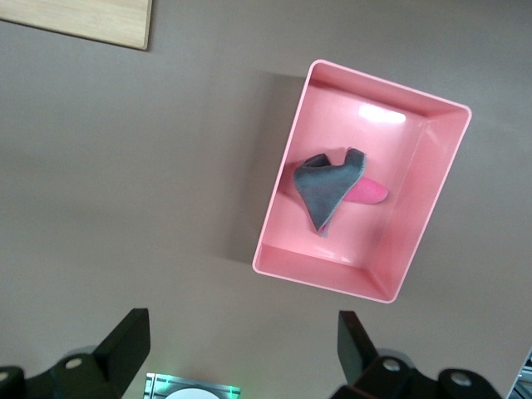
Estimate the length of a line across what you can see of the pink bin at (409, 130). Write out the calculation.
Real size ~ 32.6 cm
Edge pixels: (327, 288), (393, 83)
Size in pixels = sqrt((393 - 327)**2 + (288 - 83)**2) = 215 px
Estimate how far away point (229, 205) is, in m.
0.575
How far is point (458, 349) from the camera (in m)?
0.667
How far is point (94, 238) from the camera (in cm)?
57.7
